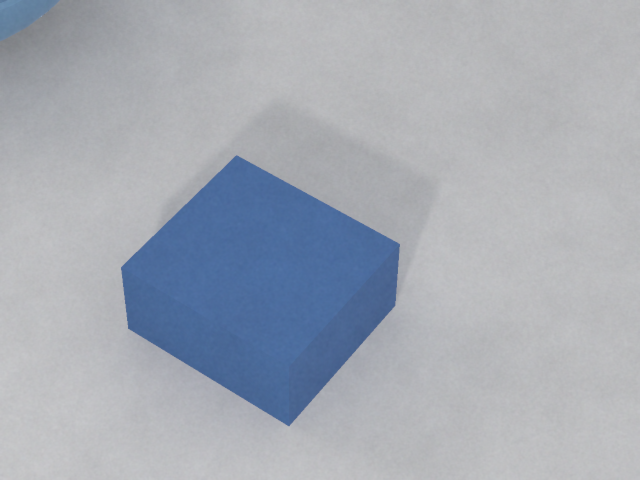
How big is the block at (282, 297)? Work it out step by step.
Real span ≈ 6.9 cm
Endpoints: (164, 225), (360, 344)
Span in pixels = √((360 − 164)² + (344 − 225)²) = 229 px
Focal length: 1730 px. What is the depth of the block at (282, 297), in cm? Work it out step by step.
Depth = focal length × real span ÷ span in pixels = 1730 × 6.9 ÷ 229 = 52.1 cm
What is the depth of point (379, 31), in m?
0.614
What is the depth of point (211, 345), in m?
0.502
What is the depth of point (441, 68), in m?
0.602
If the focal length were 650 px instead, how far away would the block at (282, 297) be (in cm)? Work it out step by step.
Depth = focal length × real span ÷ span in pixels = 650 × 6.9 ÷ 229 = 19.6 cm
